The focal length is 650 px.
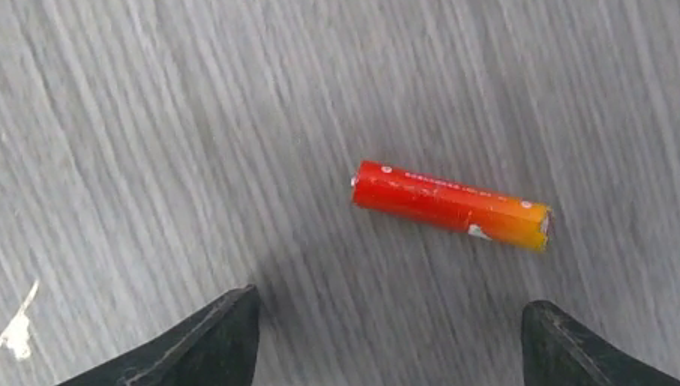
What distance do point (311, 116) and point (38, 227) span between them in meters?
0.069

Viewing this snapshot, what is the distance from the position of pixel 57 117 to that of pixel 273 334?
0.070 m

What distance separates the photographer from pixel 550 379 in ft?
0.375

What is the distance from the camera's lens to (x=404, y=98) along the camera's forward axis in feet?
0.476

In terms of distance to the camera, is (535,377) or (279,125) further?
(279,125)

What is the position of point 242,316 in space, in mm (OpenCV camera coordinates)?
(-20, 26, 137)

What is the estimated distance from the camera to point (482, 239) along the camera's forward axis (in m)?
0.147

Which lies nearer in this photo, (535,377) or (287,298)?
(535,377)

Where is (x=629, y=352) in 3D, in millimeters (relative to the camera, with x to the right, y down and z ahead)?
(68, 38, 146)

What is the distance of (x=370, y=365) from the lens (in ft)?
0.501

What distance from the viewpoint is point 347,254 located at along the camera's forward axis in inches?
5.92

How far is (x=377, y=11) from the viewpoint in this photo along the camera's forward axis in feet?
0.472

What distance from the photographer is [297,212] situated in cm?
15.1

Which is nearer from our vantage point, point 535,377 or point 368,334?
point 535,377

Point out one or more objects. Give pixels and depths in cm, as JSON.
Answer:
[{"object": "battery", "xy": [451, 206], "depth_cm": 14.2}]

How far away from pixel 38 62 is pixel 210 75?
0.039 m

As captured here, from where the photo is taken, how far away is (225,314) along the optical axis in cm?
12.6

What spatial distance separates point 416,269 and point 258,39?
0.204 ft
